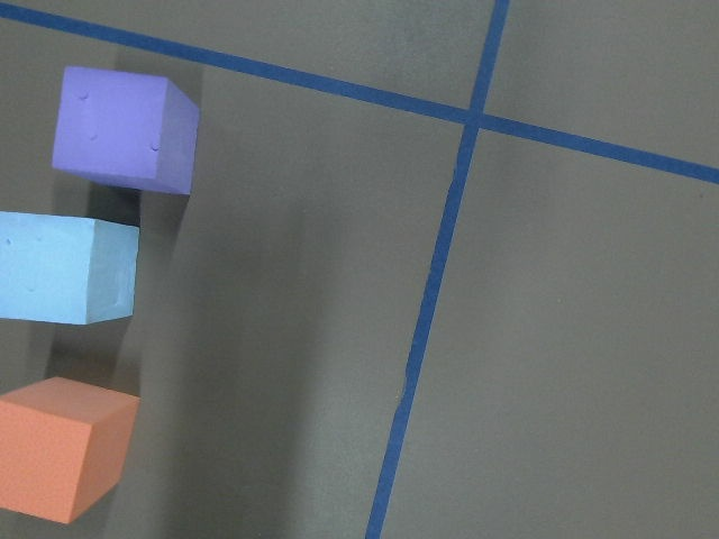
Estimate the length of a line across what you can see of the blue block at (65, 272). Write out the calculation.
True size ~ 6.0 cm
Opposite edges: (62, 323), (70, 216)
Size in the image = sqrt((70 - 62)**2 + (323 - 216)**2) = 107 px
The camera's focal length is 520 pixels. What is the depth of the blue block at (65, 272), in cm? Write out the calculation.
Depth = focal length * true size / size in the image = 520 * 6.0 / 107 = 29.2 cm
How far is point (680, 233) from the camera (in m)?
0.354
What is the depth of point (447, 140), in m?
0.355
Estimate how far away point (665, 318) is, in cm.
35.4
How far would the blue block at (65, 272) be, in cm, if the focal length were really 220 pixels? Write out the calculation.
Depth = focal length * true size / size in the image = 220 * 6.0 / 107 = 12.3 cm
